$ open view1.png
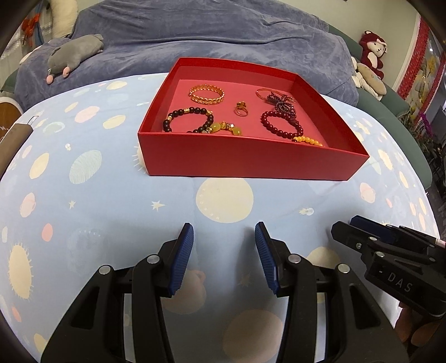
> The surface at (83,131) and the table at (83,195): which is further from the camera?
surface at (83,131)
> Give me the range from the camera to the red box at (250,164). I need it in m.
0.148
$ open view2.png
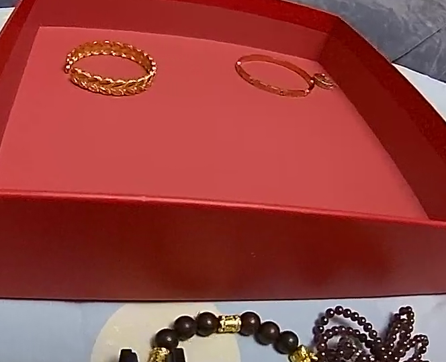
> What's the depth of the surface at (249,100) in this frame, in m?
0.262
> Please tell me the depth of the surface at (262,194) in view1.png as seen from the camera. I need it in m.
0.156
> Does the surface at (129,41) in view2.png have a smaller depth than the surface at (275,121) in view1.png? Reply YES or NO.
NO
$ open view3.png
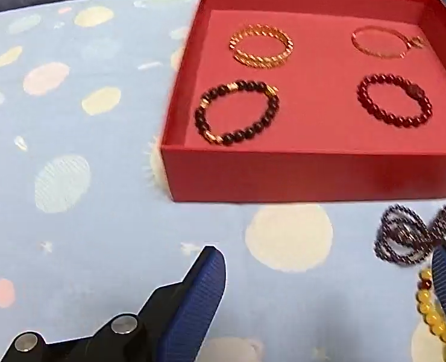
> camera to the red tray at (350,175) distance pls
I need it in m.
0.198
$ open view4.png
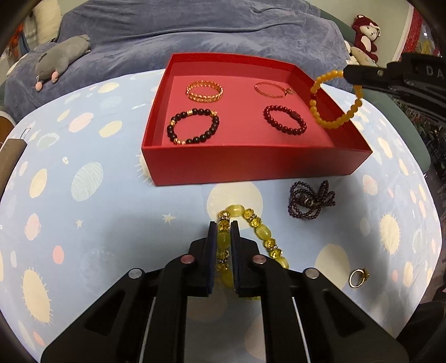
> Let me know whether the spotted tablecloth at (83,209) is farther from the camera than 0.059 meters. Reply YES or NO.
YES
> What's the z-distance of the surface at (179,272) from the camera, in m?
0.064
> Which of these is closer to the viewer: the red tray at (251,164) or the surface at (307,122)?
red tray at (251,164)
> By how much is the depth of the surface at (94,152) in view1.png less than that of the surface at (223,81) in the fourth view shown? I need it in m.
0.111
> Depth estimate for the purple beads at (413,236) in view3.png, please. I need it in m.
0.203
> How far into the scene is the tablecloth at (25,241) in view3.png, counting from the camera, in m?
0.218
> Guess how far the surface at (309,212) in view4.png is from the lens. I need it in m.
0.149
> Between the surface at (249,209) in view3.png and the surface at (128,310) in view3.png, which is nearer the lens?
surface at (128,310) in view3.png
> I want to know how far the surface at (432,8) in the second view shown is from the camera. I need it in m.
1.046
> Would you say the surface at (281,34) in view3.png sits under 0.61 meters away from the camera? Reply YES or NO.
YES
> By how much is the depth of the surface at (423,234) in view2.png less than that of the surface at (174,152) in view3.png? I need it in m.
0.050
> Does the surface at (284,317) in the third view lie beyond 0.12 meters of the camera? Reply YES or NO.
YES
